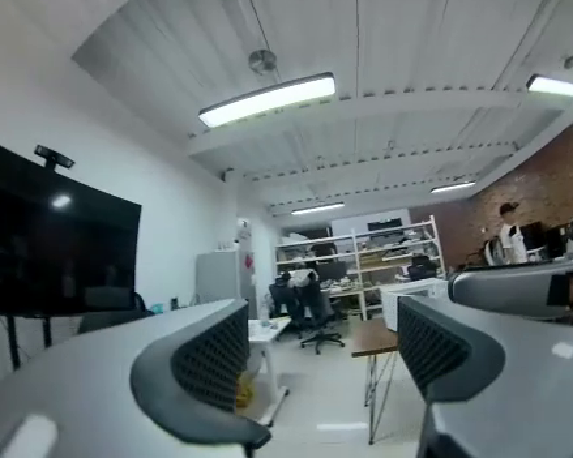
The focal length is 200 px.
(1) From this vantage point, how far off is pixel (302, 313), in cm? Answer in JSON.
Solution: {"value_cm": 259.6}
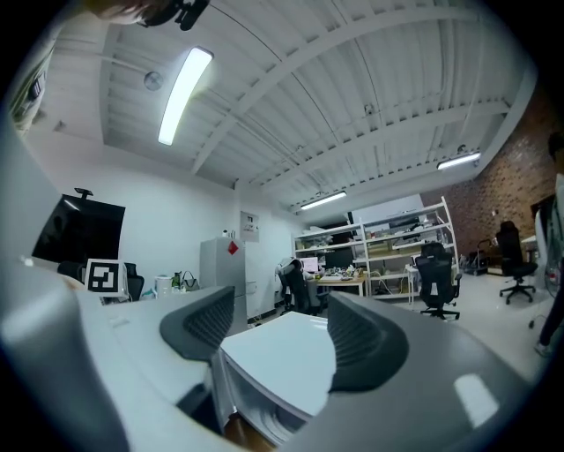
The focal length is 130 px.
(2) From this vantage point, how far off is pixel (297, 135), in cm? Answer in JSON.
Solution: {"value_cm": 213.2}
